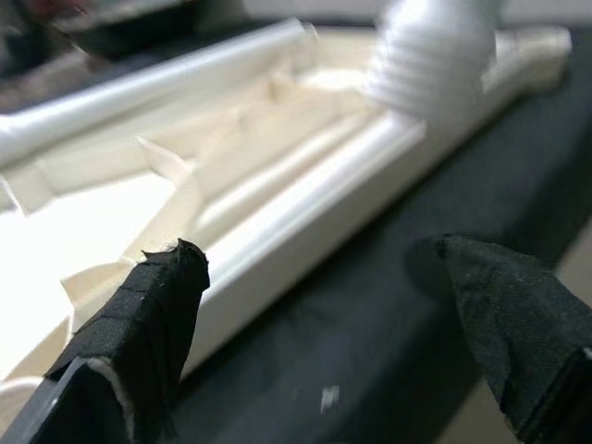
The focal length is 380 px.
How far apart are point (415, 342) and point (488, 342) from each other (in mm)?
123

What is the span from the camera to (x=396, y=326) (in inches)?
7.82

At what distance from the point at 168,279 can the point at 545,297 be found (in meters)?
0.07

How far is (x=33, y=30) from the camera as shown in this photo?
3.121 feet

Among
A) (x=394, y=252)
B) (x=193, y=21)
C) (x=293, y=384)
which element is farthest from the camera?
(x=193, y=21)

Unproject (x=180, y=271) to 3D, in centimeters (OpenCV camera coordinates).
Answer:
(-2.6, 1.1, 8.5)

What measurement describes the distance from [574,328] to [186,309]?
7.5cm

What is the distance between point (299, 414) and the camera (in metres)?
0.17

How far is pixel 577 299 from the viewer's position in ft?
0.22

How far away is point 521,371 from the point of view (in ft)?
0.23

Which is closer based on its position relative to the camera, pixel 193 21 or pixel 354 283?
pixel 354 283

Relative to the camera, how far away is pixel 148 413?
67 millimetres

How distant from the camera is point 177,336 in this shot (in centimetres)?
7.9

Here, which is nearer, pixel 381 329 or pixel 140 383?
pixel 140 383

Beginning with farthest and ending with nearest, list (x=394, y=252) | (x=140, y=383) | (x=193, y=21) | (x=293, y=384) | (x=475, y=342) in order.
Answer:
(x=193, y=21)
(x=394, y=252)
(x=293, y=384)
(x=475, y=342)
(x=140, y=383)

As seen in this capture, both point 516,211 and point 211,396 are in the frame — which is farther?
point 516,211

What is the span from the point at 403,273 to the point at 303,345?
0.238ft

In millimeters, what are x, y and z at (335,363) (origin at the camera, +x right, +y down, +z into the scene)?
(19, 72, 189)

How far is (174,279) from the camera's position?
0.264 ft

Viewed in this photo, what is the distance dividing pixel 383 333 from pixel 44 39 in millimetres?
1171

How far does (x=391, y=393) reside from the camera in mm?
191

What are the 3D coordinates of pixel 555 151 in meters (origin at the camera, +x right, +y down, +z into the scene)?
(0.192, -0.052, 0.276)
